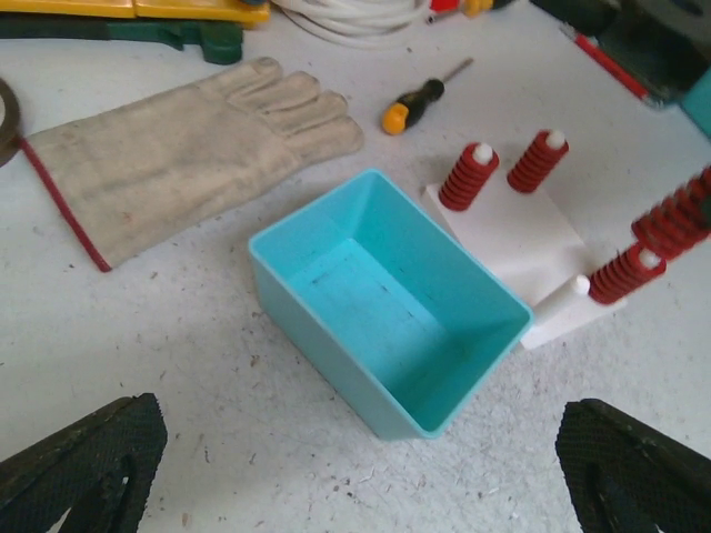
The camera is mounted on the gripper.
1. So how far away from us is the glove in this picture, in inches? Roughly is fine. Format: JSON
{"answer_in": 12}
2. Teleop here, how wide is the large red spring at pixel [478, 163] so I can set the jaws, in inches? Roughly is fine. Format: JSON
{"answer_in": 1}
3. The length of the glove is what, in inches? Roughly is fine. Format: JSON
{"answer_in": 9}
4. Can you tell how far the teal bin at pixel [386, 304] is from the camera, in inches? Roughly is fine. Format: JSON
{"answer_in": 13}
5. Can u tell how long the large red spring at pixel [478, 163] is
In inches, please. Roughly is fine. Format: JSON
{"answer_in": 2}
